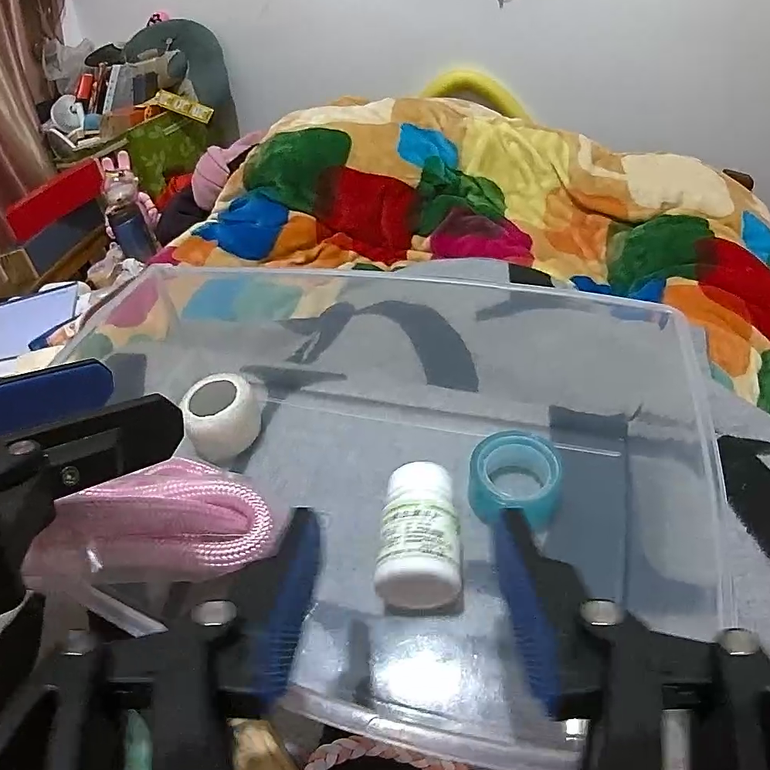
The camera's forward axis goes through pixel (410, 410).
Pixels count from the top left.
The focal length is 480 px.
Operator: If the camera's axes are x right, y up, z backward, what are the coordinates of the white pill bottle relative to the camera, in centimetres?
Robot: (0.5, -5.2, -14.2)
